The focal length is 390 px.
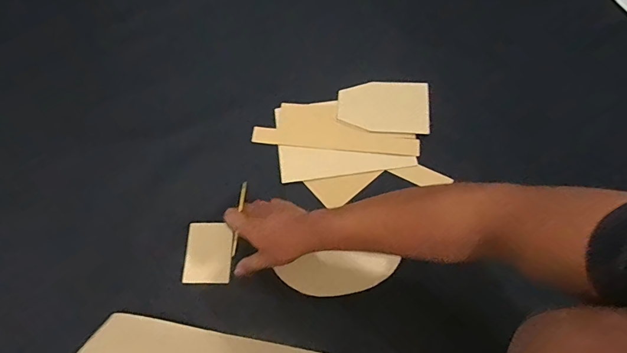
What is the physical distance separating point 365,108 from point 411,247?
13.63 inches

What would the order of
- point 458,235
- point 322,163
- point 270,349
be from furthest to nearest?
point 322,163
point 270,349
point 458,235

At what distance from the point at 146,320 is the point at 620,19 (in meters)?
0.994

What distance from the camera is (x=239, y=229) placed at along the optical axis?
533 mm

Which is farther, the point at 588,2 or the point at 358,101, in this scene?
the point at 588,2

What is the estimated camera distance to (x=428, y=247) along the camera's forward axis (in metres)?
0.384

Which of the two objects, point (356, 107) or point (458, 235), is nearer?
point (458, 235)

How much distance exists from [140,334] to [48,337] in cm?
36.9

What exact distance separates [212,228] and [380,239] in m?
0.306

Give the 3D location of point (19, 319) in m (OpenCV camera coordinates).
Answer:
(-0.526, 0.256, 0.695)

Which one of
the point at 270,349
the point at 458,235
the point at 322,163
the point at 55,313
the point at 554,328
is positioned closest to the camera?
the point at 554,328

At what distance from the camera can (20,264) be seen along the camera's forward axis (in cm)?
74.6

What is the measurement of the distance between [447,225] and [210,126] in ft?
1.595

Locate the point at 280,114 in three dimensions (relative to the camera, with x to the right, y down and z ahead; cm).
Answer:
(-5.8, -11.1, 69.4)

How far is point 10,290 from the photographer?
2.335ft

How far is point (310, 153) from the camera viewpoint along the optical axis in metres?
0.667

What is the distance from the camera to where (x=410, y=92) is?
69.6cm

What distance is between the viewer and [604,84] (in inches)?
31.07

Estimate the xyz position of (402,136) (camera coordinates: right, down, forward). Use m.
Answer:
(0.154, -0.070, 0.669)

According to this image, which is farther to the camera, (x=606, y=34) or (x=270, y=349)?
(x=606, y=34)

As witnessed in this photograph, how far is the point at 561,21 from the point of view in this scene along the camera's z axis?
0.860 metres

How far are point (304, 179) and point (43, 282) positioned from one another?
557 mm

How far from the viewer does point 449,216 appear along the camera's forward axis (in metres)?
0.345
